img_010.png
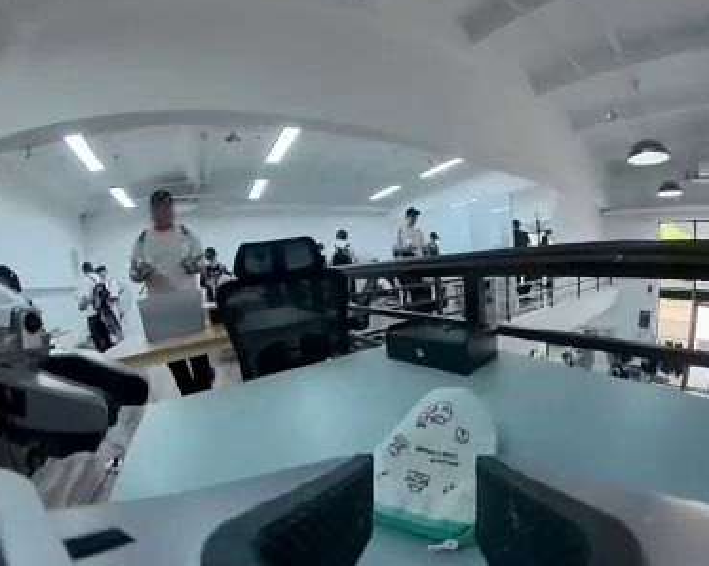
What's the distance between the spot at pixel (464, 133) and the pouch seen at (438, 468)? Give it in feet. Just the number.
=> 11.2
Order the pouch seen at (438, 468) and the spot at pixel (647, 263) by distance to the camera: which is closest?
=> pouch seen at (438, 468)
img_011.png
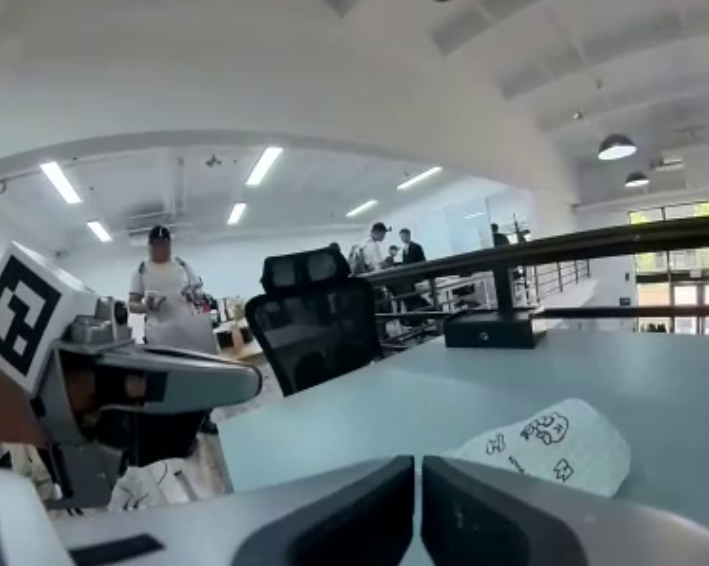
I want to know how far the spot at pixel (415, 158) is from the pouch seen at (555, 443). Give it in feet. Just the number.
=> 10.3
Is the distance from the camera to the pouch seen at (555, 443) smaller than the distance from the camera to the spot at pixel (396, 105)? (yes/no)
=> yes
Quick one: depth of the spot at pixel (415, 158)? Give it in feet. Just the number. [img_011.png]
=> 9.6
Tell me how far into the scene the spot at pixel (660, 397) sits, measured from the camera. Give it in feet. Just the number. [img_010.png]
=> 0.9
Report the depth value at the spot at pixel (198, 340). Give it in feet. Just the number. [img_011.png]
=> 5.1
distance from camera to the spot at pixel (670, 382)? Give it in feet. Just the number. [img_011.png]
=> 0.9
